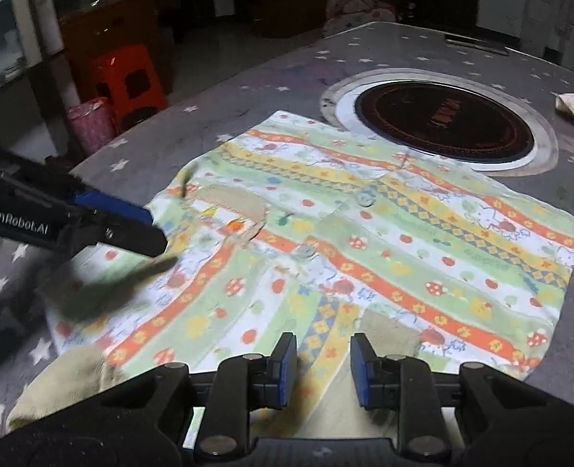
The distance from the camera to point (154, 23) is 1.949 meters.
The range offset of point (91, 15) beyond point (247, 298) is 1.356 meters.
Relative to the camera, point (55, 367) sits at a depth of 0.152 meters.
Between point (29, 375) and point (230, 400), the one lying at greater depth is point (29, 375).
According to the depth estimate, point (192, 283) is 0.211 meters from the camera.
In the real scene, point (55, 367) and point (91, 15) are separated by 2.212 meters, point to point.
